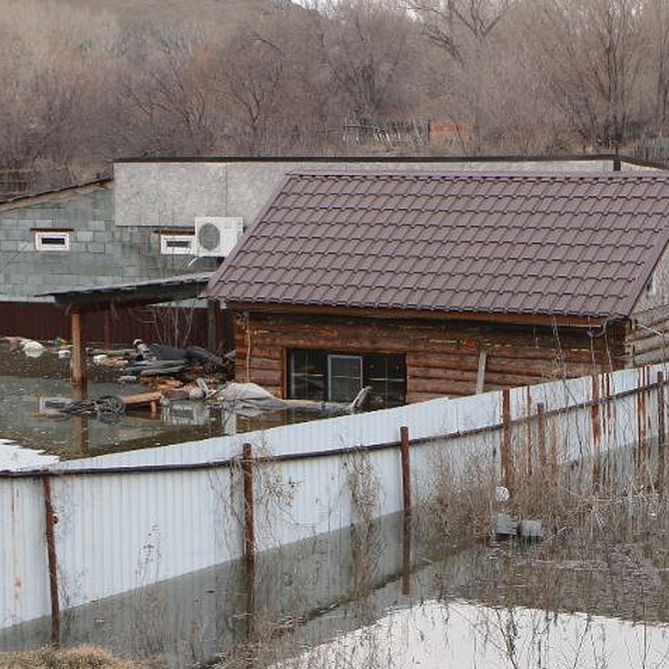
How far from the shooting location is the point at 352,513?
51.7ft

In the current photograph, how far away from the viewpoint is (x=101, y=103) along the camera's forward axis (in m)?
75.5

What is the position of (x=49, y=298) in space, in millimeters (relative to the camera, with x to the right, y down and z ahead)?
(-6515, -833, 34711)

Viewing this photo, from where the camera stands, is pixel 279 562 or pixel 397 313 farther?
pixel 397 313

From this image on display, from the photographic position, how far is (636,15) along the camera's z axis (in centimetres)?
6710

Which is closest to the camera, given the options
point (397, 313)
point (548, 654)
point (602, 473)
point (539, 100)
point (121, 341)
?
point (548, 654)

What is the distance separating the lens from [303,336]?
2209 centimetres

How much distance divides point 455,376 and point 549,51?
1883 inches

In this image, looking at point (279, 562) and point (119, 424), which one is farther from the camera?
point (119, 424)

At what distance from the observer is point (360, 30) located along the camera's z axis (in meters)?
78.7

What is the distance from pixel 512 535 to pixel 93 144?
194ft

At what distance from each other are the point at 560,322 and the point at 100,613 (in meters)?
9.07

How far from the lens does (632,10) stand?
67.7m

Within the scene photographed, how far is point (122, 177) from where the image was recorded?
111 ft

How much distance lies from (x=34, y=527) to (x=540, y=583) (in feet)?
15.3

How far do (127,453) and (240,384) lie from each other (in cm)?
891

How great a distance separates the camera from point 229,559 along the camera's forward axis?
46.8 ft

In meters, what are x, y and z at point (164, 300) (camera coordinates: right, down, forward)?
(-2.89, -0.59, 25.81)

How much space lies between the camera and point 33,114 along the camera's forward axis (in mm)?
72571

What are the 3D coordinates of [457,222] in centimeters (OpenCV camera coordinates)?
(181, -165, 2234)

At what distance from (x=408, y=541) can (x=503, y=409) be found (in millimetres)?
2237

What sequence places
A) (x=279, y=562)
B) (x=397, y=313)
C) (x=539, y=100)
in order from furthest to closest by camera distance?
(x=539, y=100), (x=397, y=313), (x=279, y=562)

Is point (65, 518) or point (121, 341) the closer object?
point (65, 518)
